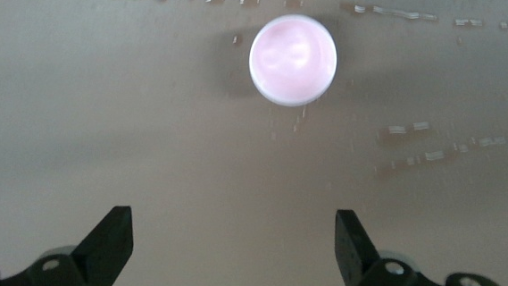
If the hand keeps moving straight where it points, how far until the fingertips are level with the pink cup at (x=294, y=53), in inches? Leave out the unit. 6
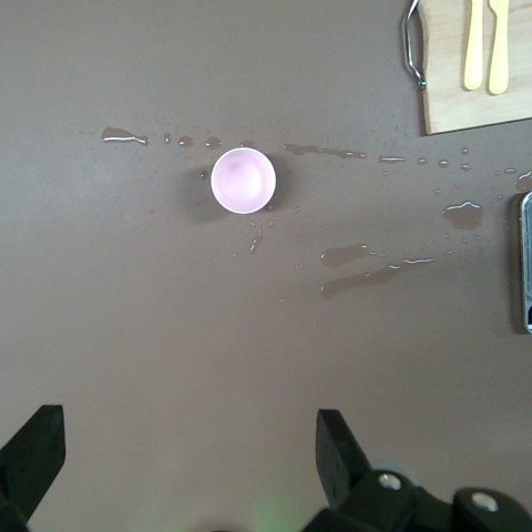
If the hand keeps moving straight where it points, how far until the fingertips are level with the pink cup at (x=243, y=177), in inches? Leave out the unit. 15
